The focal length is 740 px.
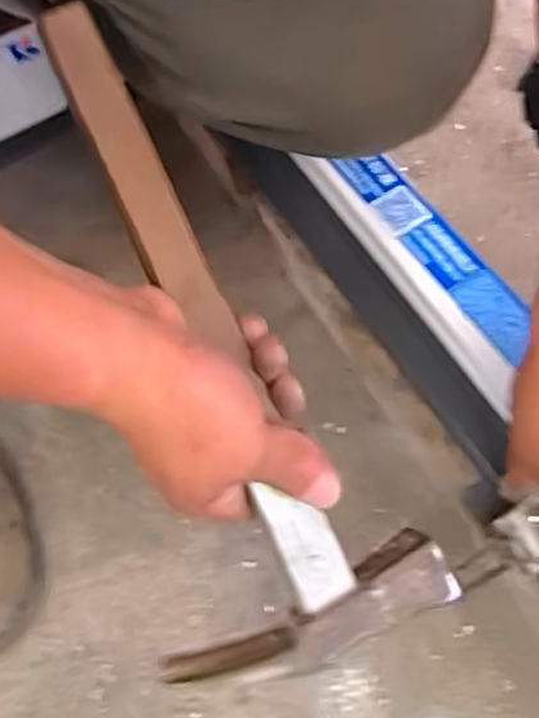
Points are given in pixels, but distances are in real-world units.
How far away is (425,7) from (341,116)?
0.06 m

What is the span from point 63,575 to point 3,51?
32.8 centimetres

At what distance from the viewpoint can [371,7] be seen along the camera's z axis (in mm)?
284

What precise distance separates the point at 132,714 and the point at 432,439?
0.720 ft

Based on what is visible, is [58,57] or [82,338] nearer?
[82,338]

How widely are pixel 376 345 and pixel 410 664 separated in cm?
17.2

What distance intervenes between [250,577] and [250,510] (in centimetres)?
10.1

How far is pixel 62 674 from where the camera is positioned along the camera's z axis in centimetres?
43.2

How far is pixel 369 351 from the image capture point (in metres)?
0.44

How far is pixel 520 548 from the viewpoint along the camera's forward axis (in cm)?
36.3

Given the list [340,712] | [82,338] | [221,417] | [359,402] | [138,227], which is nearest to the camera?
[82,338]

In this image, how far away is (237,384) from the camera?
308 mm

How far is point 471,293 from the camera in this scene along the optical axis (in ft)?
1.27

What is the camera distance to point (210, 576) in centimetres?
44.4

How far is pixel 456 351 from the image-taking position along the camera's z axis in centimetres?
39.6

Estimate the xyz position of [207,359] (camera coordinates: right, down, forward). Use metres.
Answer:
(-0.025, -0.001, 0.301)

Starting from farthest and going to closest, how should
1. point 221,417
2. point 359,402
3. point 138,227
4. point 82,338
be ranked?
point 359,402, point 138,227, point 221,417, point 82,338

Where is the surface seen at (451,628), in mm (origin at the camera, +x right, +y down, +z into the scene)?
(98, 143, 431)

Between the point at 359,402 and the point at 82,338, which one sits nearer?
the point at 82,338

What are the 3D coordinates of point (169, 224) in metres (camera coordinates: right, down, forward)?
(-0.046, -0.063, 0.336)

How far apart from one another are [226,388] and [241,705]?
0.681 feet

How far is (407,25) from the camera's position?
28.9cm

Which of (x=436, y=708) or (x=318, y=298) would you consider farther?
(x=318, y=298)
